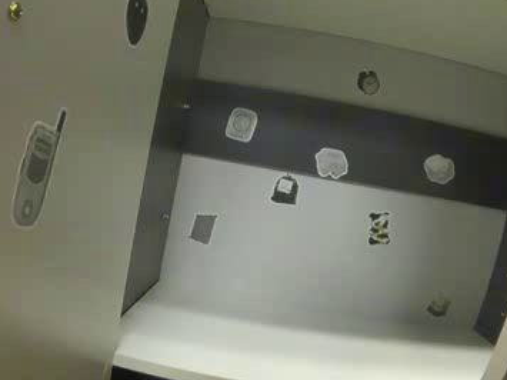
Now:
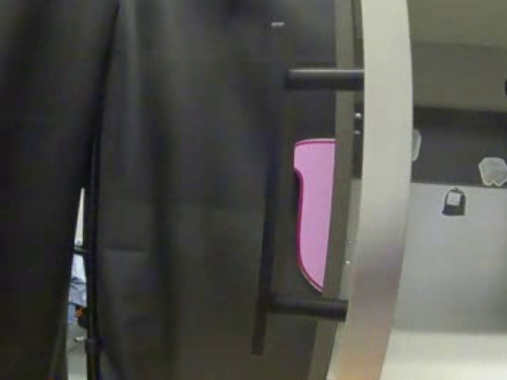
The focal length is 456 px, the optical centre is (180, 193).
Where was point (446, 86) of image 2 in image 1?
[294, 71]
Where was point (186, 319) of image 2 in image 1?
hidden
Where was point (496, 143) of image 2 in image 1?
[337, 135]
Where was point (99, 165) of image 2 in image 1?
out of view
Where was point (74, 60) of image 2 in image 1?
out of view
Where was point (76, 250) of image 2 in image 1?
out of view
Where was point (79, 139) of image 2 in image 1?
out of view
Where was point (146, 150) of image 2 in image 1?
out of view
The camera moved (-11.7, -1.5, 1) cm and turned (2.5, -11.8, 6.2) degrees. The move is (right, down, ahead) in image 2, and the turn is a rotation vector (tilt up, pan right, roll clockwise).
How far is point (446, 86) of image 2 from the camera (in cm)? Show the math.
Same point in image 1: (294, 71)
Lens distortion: too large to triangulate
Depth by eye ≈ 52.9 cm
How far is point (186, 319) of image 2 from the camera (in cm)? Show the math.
Same point in image 1: hidden, so can't triangulate
Depth by eye ≈ 75.4 cm
